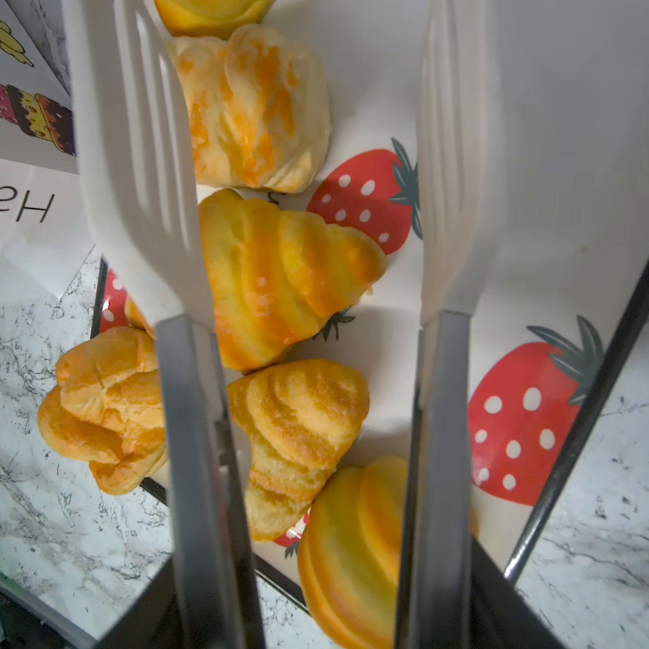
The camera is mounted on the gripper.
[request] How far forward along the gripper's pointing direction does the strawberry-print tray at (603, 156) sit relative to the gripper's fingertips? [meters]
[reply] 0.084
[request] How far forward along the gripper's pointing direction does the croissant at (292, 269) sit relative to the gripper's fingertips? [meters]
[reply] 0.082
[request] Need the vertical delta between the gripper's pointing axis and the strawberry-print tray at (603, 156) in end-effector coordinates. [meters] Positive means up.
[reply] 0.077
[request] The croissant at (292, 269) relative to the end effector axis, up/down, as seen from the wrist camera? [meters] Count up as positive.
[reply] 0.036
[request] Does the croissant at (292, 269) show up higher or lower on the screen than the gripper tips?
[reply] higher
